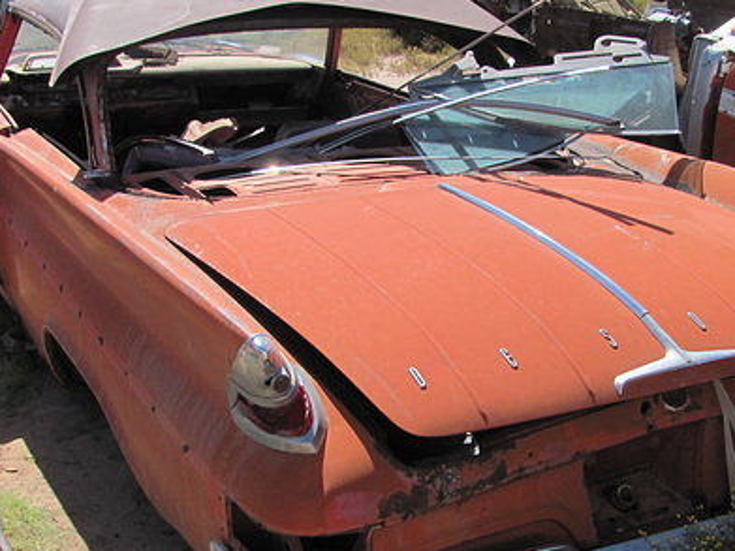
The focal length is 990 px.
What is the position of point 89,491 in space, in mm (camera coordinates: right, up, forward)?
(-946, -738, 3446)

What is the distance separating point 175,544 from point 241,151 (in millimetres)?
1449

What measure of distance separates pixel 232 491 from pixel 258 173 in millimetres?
1553

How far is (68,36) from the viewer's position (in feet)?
10.9

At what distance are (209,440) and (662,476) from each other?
1209mm

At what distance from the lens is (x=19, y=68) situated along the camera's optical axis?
16.0 feet

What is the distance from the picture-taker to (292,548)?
2.17 meters

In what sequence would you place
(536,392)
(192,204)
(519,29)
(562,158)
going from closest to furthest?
1. (536,392)
2. (192,204)
3. (562,158)
4. (519,29)

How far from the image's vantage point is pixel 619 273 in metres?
2.63

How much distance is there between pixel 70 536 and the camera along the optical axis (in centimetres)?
319

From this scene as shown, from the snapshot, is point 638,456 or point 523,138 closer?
point 638,456

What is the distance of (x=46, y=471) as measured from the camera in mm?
3580

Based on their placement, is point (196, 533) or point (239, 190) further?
point (239, 190)

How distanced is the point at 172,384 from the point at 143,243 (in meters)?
0.46

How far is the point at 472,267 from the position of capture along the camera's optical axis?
8.51 ft

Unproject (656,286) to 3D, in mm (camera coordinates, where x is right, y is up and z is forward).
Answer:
(769, -30, 2585)

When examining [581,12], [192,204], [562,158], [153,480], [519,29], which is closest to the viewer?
[153,480]

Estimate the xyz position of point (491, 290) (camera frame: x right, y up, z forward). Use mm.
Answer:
(315, -38, 2496)

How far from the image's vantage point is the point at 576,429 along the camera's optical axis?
230 centimetres

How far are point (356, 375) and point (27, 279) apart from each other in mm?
1935

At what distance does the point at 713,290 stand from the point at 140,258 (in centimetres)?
154

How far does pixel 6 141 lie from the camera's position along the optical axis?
3.95 m
